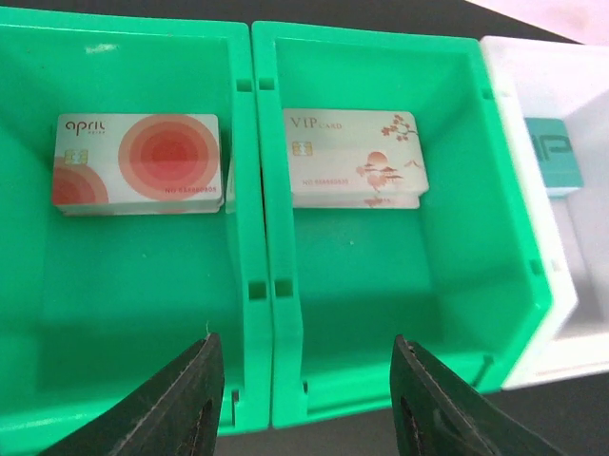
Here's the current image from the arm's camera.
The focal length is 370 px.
Let me know the depth of the surface at x=207, y=250. Round it. Use a full sentence.
The camera is separated from the surface at x=207, y=250 by 22 cm.
Give me the range from the camera to the surface at x=12, y=305. Round it. Use a full sentence.
From the look of it, the surface at x=12, y=305 is 17 cm from the camera.
What is the direct line distance between the surface at x=100, y=348 and the surface at x=207, y=250? Round it. Use a full sentence.
The surface at x=100, y=348 and the surface at x=207, y=250 sit about 7 cm from each other.
Is the surface at x=203, y=317 further back in the scene than the surface at x=260, y=189? True or false?
true
Is the surface at x=100, y=348 less than 8 cm away from where the picture was taken? True or false?
false
depth of the surface at x=46, y=319
Round it. Use a full sentence.
Measured from the camera, the surface at x=46, y=319 is 19 cm away.
